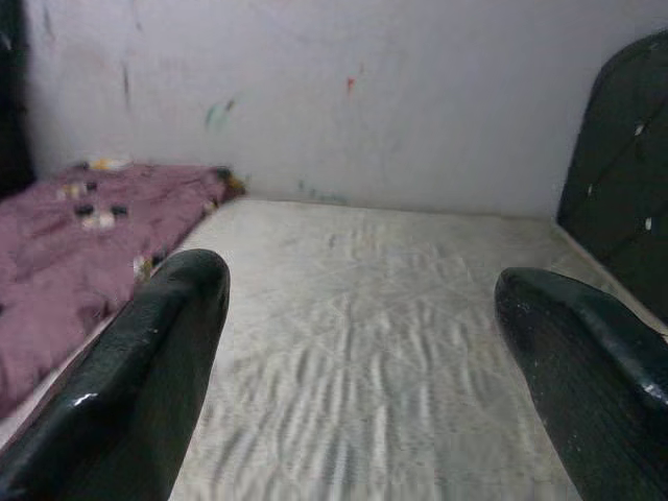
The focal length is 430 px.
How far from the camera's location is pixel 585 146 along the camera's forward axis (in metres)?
1.217

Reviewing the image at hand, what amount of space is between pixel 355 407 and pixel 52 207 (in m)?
1.073

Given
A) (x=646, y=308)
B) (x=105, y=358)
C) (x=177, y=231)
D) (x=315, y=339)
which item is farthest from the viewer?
(x=177, y=231)

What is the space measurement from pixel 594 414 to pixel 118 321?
0.256 feet

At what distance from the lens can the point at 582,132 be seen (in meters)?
1.236

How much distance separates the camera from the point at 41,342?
0.712 meters

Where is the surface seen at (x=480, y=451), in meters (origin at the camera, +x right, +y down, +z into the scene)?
(0.201, 0.279, 0.587)

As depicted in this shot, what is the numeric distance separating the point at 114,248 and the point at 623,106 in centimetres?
130.2

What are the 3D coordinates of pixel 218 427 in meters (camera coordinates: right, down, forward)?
(-0.166, 0.251, 0.601)

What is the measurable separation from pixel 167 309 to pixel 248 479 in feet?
1.781

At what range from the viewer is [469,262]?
3.595 ft

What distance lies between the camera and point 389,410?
25.34 inches

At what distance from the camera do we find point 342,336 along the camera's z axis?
0.797 meters

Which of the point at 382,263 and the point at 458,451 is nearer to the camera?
the point at 458,451

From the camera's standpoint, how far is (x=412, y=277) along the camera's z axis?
1.011 m

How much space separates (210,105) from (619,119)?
3.833 feet

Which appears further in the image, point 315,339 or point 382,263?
point 382,263

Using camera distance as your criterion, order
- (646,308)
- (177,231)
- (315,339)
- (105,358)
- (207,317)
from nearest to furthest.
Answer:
(105,358)
(207,317)
(315,339)
(646,308)
(177,231)

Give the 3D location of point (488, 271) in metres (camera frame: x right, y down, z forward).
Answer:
(0.380, 0.053, 1.054)

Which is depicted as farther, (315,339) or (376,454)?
(315,339)

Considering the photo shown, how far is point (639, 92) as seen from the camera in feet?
3.282

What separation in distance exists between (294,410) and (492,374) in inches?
13.55

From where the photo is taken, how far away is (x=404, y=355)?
761mm
